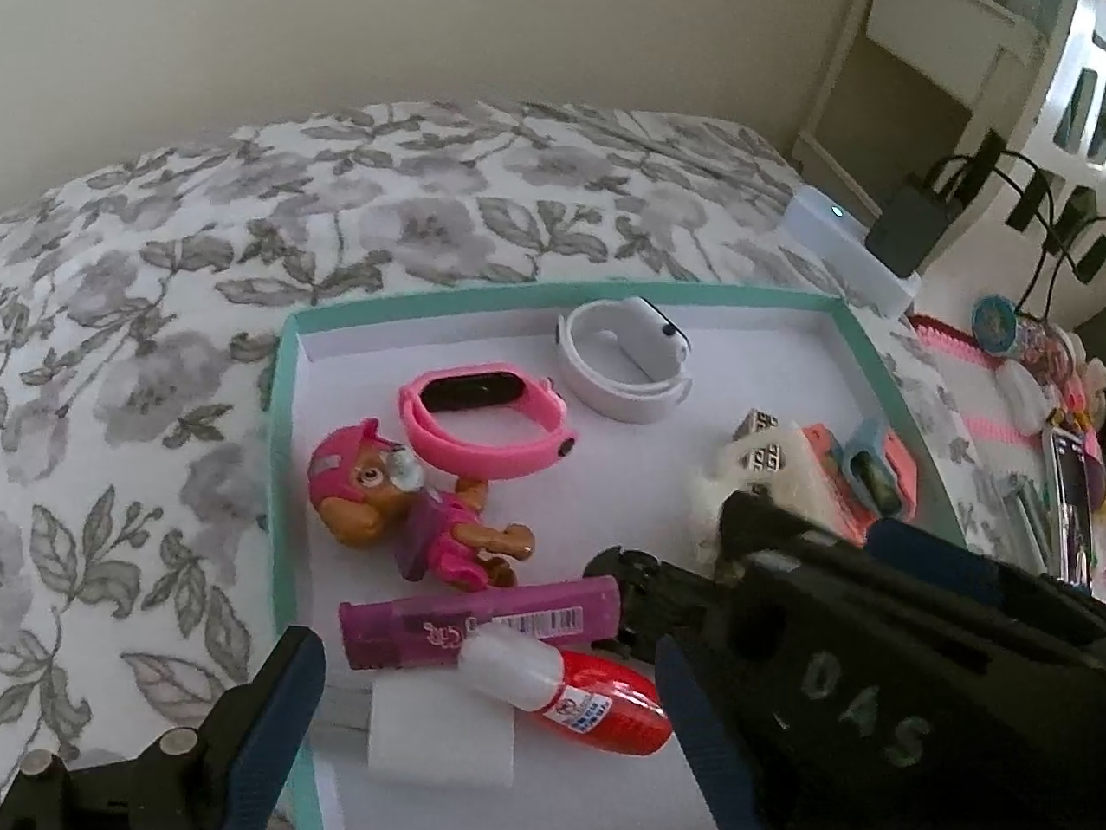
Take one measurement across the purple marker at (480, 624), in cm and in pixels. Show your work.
True size ≈ 8.0 cm
Edge pixels: (343, 639), (619, 610)
Size in pixels = sqrt((619 - 343)^2 + (639 - 610)^2) = 278 px
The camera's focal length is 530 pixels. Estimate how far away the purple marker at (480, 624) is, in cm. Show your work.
Depth = focal length * true size / size in pixels = 530 * 8.0 / 278 = 15.3 cm
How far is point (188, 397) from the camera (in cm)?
22.0
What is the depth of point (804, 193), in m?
0.297
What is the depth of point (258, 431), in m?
0.215
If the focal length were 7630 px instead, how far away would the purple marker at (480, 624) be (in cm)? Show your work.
Depth = focal length * true size / size in pixels = 7630 * 8.0 / 278 = 219.6 cm
